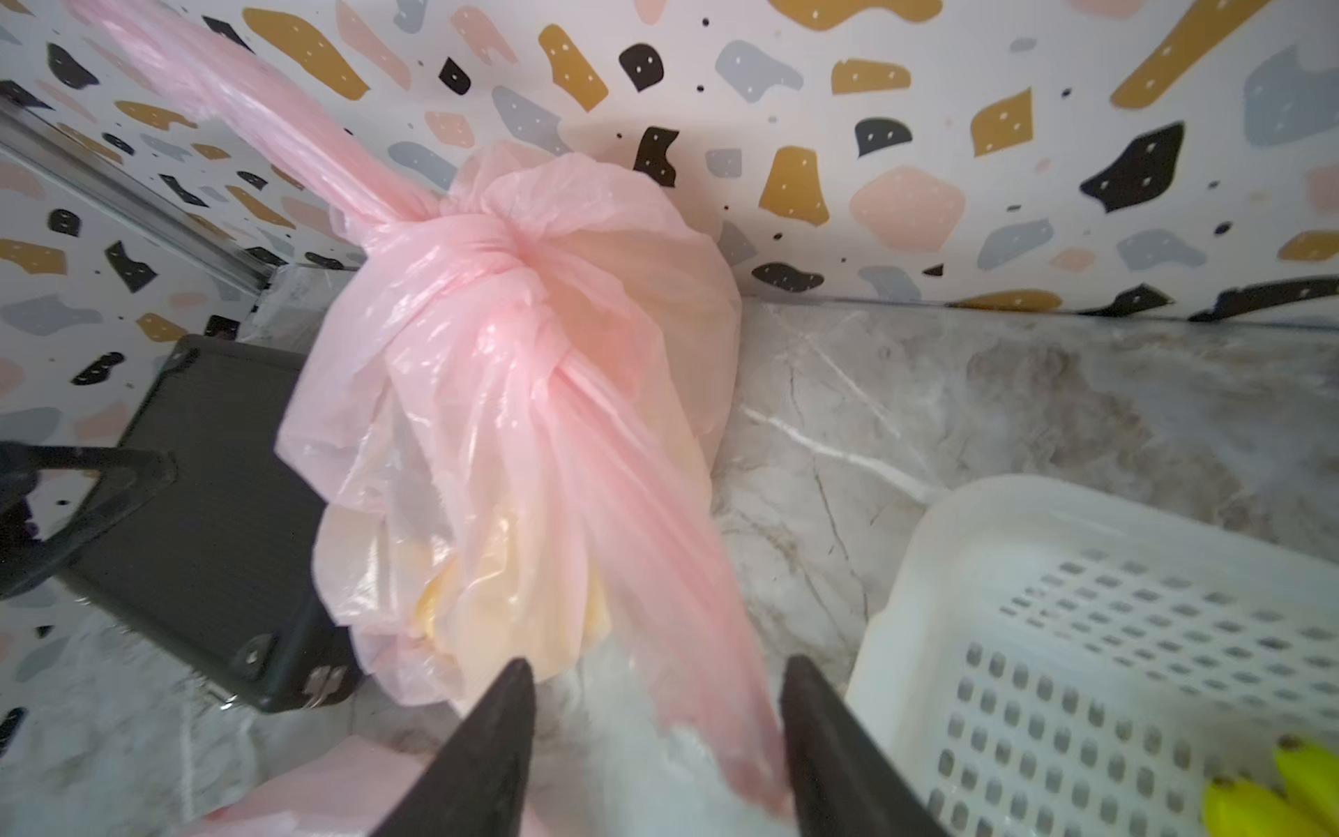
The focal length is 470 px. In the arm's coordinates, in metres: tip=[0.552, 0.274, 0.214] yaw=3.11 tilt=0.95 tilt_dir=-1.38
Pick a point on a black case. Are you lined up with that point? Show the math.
Black case: pixel (197, 570)
Where the gripper would land if lowered vertically: (762, 671)
Offset right in the picture ~ -0.365 m
Offset up in the picture ~ 0.053 m
Picture right, in the arm's axes = (cos(yaw), sin(yaw)) = (cos(3.11), sin(3.11)) = (-1.000, 0.032)
Picture up, in the arm's axes = (-sin(yaw), cos(yaw)) = (-0.032, -1.000)
Move = offset right * picture right + offset up * picture up = -0.365 * (-1.000, 0.032) + 0.053 * (-0.032, -1.000) = (0.363, -0.065) m
Target = tip + move = (0.552, 0.274) + (0.363, -0.065) = (0.915, 0.209) m
Distance to move = sqrt(0.363**2 + (-0.065)**2) = 0.369 m
Lined up (within 0.02 m)? 0.369 >= 0.02, so no
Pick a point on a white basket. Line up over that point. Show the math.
White basket: pixel (1099, 649)
Where the gripper would land if lowered vertically: (762, 671)
Offset right in the picture ~ 0.143 m
Offset up in the picture ~ 0.009 m
Picture right, in the arm's axes = (cos(yaw), sin(yaw)) = (cos(3.11), sin(3.11)) = (-1.000, 0.032)
Picture up, in the arm's axes = (-sin(yaw), cos(yaw)) = (-0.032, -1.000)
Move = offset right * picture right + offset up * picture up = 0.143 * (-1.000, 0.032) + 0.009 * (-0.032, -1.000) = (-0.143, -0.004) m
Target = tip + move = (0.552, 0.274) + (-0.143, -0.004) = (0.409, 0.270) m
Distance to move = sqrt((-0.143)**2 + (-0.004)**2) = 0.143 m
Already lined up (within 0.02 m)? 0.143 >= 0.02, so no
